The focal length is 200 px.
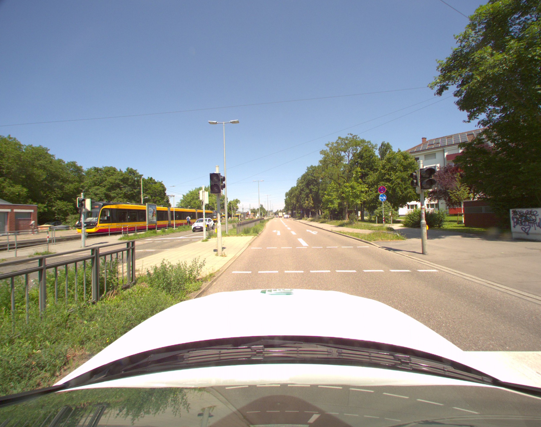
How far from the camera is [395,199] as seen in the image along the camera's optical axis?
88.5 feet

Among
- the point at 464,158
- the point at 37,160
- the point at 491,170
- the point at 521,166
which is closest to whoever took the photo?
the point at 521,166

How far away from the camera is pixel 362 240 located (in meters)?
11.1

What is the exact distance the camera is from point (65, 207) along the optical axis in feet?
198

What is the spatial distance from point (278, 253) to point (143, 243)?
34.2 feet

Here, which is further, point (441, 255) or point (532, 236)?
point (532, 236)

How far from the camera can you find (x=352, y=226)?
19.9 metres

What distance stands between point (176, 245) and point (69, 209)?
74983mm

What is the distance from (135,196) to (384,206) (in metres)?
59.4

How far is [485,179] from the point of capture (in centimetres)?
1125

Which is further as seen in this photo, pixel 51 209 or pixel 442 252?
pixel 51 209

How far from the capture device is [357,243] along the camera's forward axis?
10.4 meters

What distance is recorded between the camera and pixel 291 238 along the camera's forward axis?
43.1 ft

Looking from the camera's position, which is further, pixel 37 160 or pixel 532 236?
pixel 37 160

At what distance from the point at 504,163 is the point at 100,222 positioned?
3105 centimetres

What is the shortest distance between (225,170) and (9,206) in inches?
998

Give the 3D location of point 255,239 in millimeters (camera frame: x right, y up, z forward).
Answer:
(-1133, -1700, 12596)

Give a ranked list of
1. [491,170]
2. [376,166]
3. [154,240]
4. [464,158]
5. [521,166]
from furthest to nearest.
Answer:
[376,166] > [154,240] > [464,158] > [491,170] > [521,166]

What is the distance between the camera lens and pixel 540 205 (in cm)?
976

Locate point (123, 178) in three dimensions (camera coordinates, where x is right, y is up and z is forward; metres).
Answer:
(-38.28, 8.53, 51.42)

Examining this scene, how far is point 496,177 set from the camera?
10.9m

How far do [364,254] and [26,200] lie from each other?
2814 inches

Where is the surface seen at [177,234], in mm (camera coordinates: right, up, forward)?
(-10029, -2259, 21070)
